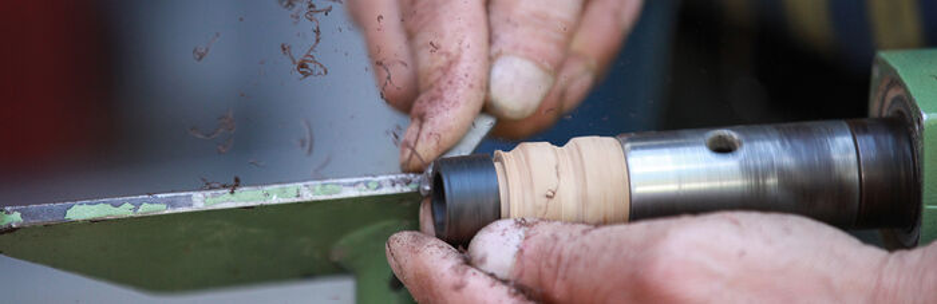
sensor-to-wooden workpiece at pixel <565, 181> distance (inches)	11
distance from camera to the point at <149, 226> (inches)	13
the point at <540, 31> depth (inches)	14
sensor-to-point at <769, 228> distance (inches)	10
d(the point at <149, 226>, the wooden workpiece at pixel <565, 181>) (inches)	5
